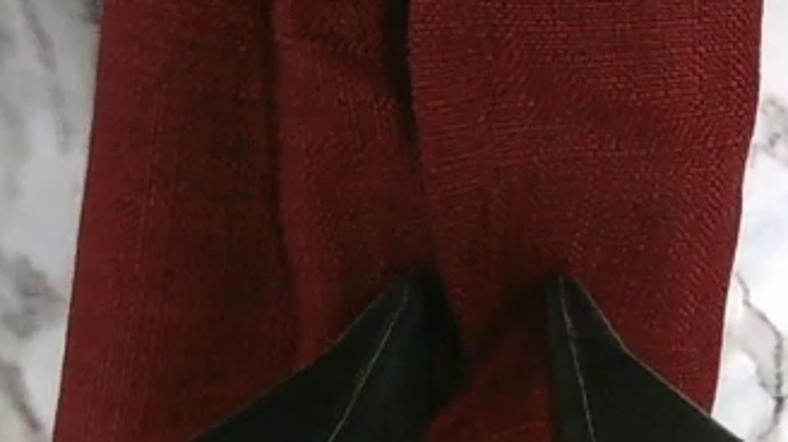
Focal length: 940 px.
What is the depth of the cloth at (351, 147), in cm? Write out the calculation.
Physical size ≈ 9.8 cm
Edges: (94, 126), (740, 179)
Apparent size = √((740 - 94)² + (179 - 126)²) = 648 px
Depth = focal length × physical size / apparent size = 940 × 9.8 / 648 = 14.2 cm
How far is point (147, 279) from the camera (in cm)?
13.8
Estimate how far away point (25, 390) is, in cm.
14.9
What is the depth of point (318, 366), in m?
0.103
